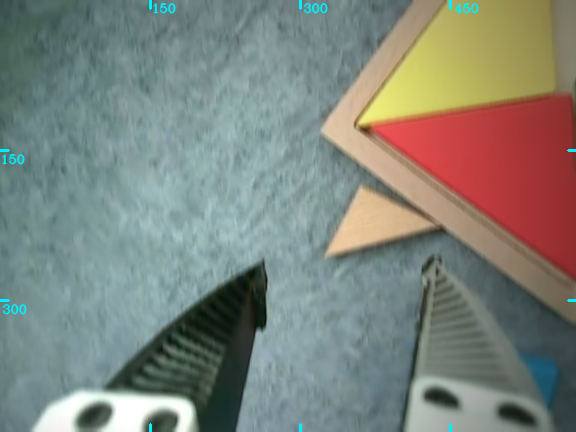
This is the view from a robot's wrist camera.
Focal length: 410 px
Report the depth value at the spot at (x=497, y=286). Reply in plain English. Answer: 16.5 cm, roughly.
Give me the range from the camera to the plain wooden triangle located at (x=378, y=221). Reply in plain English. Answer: I'd estimate 16.3 cm.
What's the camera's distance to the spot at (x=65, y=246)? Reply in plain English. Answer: It's 22.2 cm away.
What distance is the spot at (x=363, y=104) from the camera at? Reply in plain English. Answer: Roughly 15.8 cm.
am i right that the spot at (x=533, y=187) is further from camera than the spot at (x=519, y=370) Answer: Yes
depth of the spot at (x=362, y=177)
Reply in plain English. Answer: I'd estimate 17.2 cm.
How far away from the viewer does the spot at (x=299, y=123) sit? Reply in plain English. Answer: I'd say 17.5 cm.
